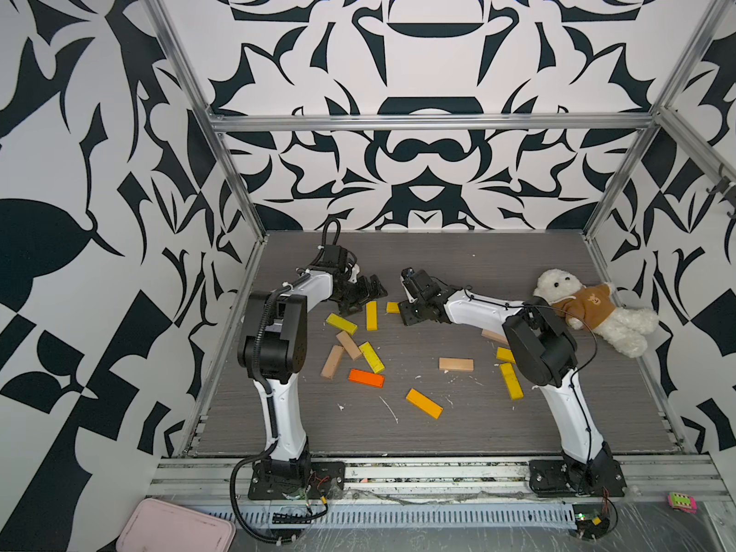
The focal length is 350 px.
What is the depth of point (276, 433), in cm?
61.0
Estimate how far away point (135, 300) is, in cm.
71.3
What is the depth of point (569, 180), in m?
1.119
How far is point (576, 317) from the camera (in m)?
0.944
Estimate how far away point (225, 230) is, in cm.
106.4
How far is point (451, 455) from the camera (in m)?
0.801
